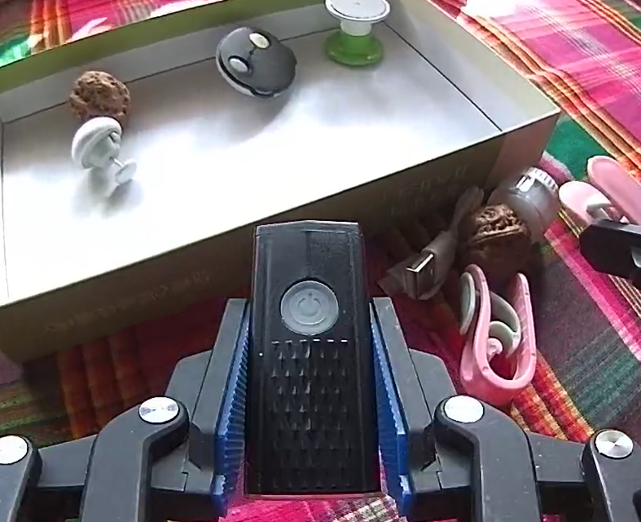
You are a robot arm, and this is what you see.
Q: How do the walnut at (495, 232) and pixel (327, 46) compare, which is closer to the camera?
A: the walnut at (495, 232)
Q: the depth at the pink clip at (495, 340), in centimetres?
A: 16 cm
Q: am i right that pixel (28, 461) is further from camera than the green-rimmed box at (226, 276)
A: no
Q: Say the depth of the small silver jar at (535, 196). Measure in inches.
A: 7 in
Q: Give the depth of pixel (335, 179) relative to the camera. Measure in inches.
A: 8 in
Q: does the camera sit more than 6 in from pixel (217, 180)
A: yes
